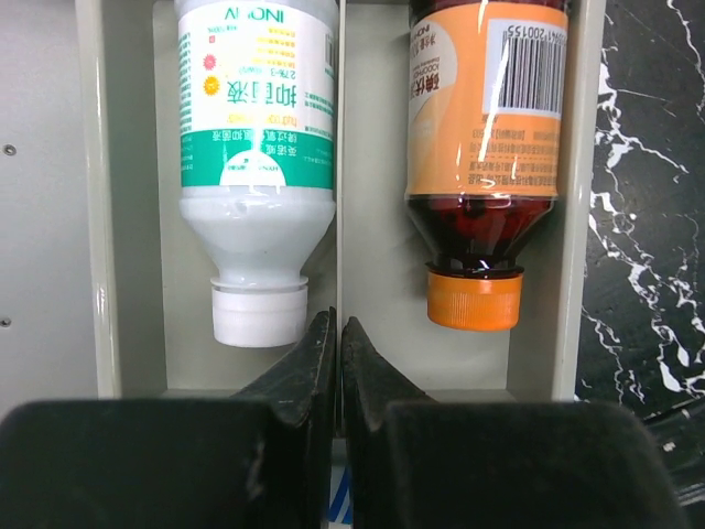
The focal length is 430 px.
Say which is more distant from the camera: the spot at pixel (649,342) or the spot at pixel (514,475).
spot at pixel (649,342)
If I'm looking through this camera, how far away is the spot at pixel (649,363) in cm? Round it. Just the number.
31
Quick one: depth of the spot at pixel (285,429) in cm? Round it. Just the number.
4
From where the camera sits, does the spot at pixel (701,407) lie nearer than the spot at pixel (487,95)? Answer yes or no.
no
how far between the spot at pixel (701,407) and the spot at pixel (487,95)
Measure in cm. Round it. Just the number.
34
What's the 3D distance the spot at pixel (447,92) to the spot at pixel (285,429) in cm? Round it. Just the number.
10
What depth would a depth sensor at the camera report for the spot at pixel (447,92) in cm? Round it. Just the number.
12
